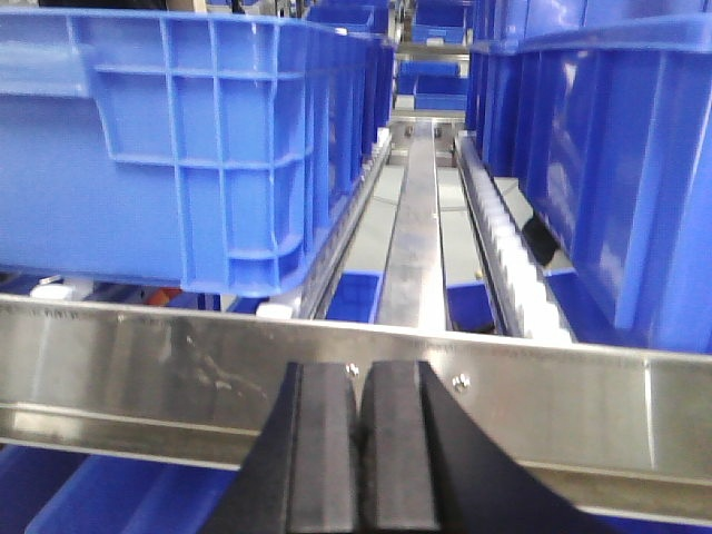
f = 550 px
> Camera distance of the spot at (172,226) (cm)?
The depth is 32.8 centimetres.
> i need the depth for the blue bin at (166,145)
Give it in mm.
Approximately 306 millimetres.
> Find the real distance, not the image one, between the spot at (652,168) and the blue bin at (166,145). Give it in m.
Around 0.254 metres.
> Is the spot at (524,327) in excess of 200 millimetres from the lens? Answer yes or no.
Yes
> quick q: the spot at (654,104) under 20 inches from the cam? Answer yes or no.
Yes
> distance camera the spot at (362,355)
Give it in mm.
It's roughly 276 millimetres from the lens.
